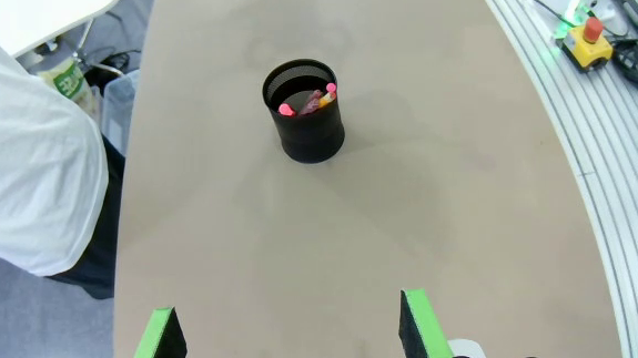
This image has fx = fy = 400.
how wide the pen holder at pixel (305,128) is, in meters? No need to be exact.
0.07 meters
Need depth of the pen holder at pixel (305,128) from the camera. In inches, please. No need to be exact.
17 inches
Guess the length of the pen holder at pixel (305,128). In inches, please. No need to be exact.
5 inches
